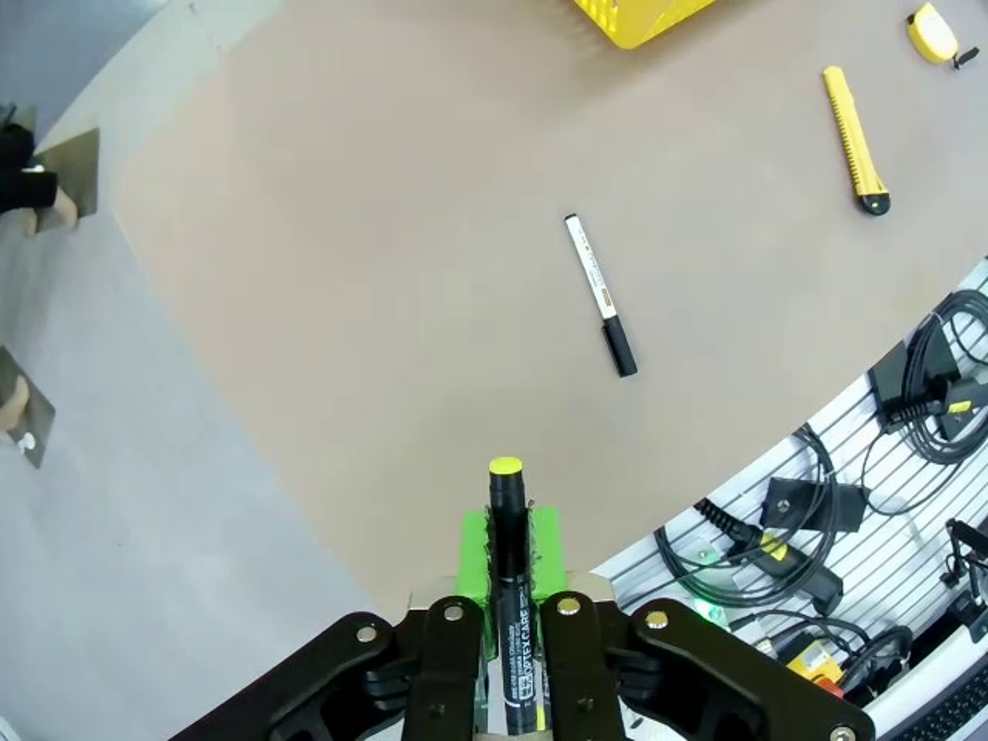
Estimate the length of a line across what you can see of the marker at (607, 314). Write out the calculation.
Actual span ≈ 13.7 cm
Endpoints: (571, 214), (629, 374)
Apparent span = √((629 − 571)² + (374 − 214)²) = 170 px
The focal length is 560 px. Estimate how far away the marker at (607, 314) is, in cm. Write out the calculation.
Distance = focal length × actual span ÷ apparent span = 560 × 13.7 ÷ 170 = 45.1 cm
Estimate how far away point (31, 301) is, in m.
1.428
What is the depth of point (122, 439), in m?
1.457
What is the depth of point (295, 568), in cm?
146.4
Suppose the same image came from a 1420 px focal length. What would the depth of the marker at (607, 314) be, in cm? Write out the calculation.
Distance = focal length × actual span ÷ apparent span = 1420 × 13.7 ÷ 170 = 114.4 cm
